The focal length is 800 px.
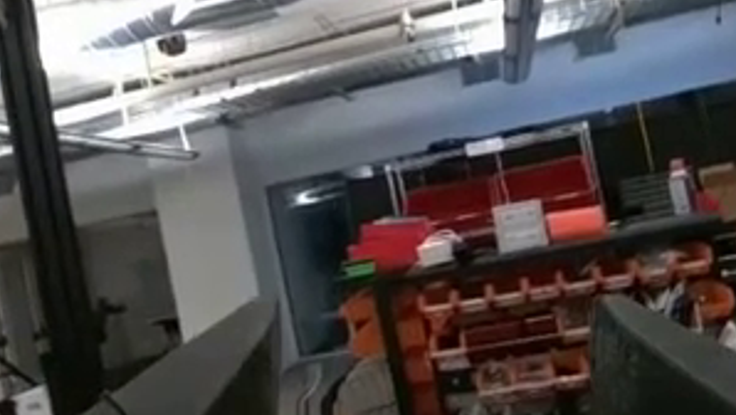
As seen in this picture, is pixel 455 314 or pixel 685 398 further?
pixel 455 314

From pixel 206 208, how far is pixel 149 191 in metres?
0.43

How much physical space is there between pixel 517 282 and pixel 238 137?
3.46m

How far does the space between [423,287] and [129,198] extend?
3466 millimetres

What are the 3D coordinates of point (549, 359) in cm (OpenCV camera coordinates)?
(54.0, 45.1, 238.4)

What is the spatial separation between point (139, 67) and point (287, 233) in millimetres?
1455

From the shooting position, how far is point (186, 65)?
5138 mm

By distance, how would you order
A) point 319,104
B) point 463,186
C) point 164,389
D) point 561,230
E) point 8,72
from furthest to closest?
1. point 319,104
2. point 463,186
3. point 561,230
4. point 8,72
5. point 164,389

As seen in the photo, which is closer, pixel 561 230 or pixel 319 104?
pixel 561 230

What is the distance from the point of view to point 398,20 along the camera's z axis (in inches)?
197.43

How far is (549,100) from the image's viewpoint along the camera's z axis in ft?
17.10

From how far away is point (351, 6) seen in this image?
4.94 meters

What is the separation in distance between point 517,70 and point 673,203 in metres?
2.74

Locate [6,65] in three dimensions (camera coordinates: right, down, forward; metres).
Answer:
(-0.350, -0.137, 0.759)

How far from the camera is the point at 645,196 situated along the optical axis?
4.62 meters

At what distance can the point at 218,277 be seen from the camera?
533.8cm

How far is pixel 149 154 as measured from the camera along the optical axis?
17.723 ft

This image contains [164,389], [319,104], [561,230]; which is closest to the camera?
[164,389]

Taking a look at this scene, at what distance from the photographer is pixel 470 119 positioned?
208.18 inches

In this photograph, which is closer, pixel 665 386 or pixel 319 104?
pixel 665 386

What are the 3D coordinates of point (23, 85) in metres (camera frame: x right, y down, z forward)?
(-0.333, -0.118, 0.760)

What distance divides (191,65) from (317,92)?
840mm

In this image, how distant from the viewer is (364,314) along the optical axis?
9.896ft
